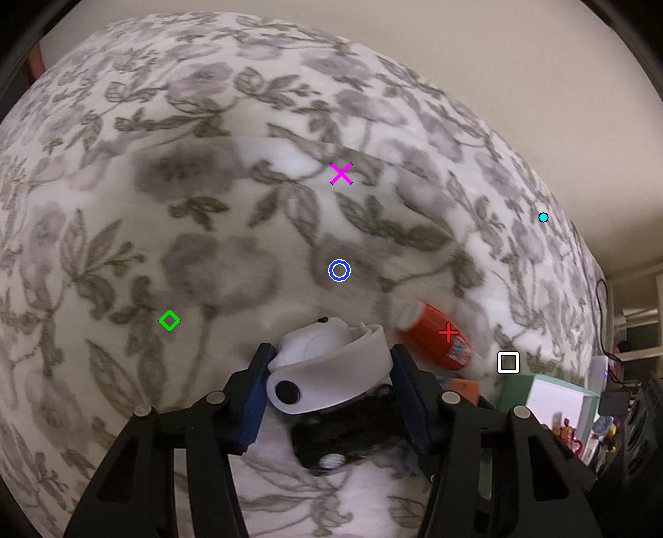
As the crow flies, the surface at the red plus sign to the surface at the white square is 0.097 m.
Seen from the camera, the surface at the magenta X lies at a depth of 0.156 m.
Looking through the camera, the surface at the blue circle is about 0.145 m away.
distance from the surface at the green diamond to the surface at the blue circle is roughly 0.099 m
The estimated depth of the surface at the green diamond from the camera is 0.114 m.
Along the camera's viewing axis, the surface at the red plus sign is 0.135 m out.
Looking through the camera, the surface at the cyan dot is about 0.236 m away.
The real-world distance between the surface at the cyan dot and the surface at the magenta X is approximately 0.282 m.
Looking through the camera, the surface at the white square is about 0.170 m away.
